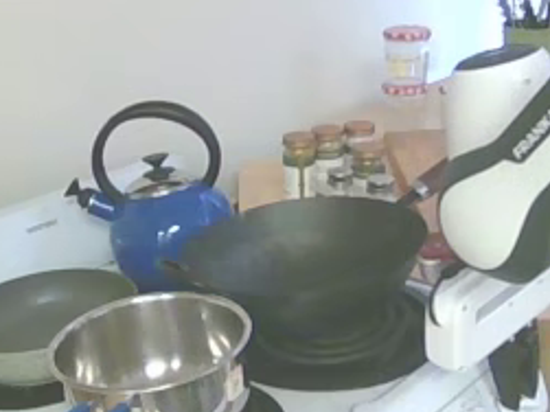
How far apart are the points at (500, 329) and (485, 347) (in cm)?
2.3
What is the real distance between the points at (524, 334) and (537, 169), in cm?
29.5
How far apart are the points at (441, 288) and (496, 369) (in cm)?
15.1
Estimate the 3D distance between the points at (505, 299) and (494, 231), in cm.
19.4
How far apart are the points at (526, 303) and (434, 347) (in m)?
0.102
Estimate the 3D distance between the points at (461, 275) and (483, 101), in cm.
14.9
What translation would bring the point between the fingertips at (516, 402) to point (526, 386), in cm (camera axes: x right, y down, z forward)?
0.5, -1.8, -1.6
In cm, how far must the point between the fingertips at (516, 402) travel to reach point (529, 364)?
4.6
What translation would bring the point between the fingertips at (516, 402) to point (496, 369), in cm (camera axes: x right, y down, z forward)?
-2.6, -3.6, -2.3
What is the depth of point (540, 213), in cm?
55.2
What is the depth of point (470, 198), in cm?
58.6
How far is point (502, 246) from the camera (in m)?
0.578
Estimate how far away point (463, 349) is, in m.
0.725
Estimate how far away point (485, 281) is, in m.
0.723
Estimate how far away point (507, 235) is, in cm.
57.2
